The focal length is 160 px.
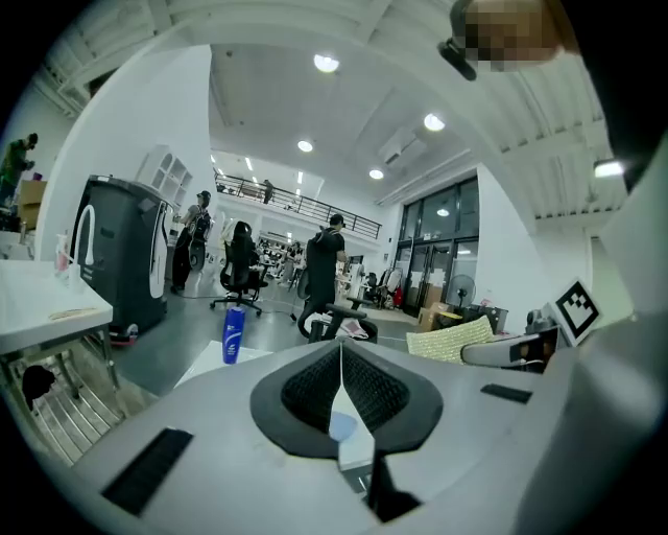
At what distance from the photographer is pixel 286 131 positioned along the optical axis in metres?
4.06

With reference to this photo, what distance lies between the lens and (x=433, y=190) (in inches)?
182.95

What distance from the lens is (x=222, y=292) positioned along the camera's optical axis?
7.087 feet

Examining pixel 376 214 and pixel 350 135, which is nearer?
pixel 350 135

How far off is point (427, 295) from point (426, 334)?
4863 mm

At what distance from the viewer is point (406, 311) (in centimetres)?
480.4

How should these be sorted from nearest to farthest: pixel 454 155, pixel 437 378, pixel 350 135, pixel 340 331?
pixel 437 378
pixel 340 331
pixel 454 155
pixel 350 135

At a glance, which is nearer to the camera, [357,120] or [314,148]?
[357,120]

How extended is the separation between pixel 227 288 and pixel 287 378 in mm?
2124

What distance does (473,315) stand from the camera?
87.24 inches

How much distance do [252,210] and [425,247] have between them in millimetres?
6153

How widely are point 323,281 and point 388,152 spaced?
5183 mm

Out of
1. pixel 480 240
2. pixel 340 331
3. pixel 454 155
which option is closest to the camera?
pixel 340 331

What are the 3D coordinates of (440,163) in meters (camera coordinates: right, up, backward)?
(3.121, 3.088, -3.778)

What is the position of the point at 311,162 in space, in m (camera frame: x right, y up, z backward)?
(-0.998, 3.921, -5.342)

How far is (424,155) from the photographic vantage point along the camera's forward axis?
3.99 metres

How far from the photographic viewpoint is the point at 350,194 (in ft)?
20.99

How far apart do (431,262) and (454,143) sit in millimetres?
3619

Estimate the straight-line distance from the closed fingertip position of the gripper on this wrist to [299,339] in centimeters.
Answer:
178.6

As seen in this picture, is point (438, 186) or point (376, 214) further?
point (376, 214)

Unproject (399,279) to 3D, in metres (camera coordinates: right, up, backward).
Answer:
(2.093, -0.482, -5.160)

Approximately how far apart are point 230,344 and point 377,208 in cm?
724.4

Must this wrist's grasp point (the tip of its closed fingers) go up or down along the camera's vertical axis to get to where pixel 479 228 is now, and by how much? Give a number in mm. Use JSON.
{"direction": "up", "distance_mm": 917}

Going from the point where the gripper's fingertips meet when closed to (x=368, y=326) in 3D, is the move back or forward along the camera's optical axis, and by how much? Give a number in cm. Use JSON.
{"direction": "forward", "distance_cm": 93.3}

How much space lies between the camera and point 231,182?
4.90 m

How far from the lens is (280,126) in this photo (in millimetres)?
3885

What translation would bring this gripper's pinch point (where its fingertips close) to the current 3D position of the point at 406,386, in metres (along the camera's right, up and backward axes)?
(0.023, -0.001, 0.053)
